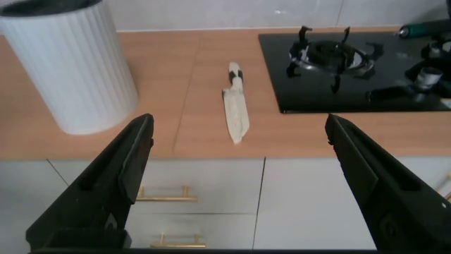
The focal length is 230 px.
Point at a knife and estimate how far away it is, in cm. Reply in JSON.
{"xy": [237, 116], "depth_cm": 43.8}
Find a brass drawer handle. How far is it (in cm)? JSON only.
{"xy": [166, 197], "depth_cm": 47.6}
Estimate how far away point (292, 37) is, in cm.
76.2
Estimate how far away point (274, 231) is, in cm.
67.7
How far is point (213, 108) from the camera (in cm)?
47.5
